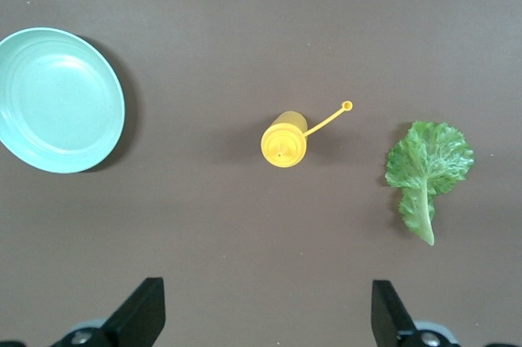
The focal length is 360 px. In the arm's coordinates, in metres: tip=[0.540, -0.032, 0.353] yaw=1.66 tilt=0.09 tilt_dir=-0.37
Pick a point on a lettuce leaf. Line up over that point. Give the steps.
Lettuce leaf: pixel (431, 158)
Where the gripper would land: (295, 151)
Error right in the image ≈ 0.189 m
Error up in the image ≈ -0.007 m
Image right, in the arm's axes = (cos(yaw), sin(yaw)) = (cos(1.66), sin(1.66)) = (-0.089, 0.996)
Image up, in the arm's axes = (-sin(yaw), cos(yaw)) = (-0.996, -0.089)
Move = error right × image right + error up × image up = 0.189 × (-0.089, 0.996) + (-0.007) × (-0.996, -0.089) = (-0.010, 0.189) m
New position = tip + move = (0.540, -0.032) + (-0.010, 0.189) = (0.530, 0.157) m
Distance to move = √((-0.010)² + 0.189²) = 0.189 m
Lined up before moving (within 0.02 m)? 0.189 ≥ 0.02, so no
